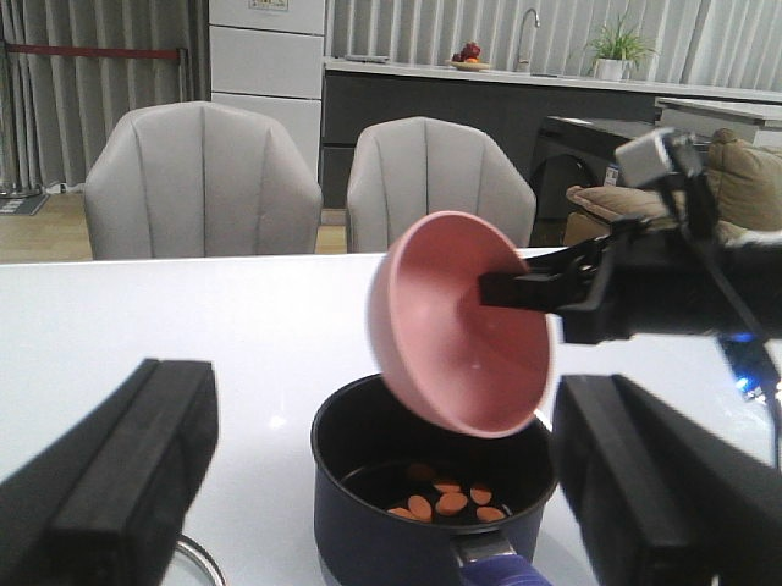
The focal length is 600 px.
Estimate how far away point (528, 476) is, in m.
0.438
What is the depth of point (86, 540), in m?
0.068
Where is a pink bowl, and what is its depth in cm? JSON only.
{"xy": [466, 363], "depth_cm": 39.2}
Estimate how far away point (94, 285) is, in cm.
79.6
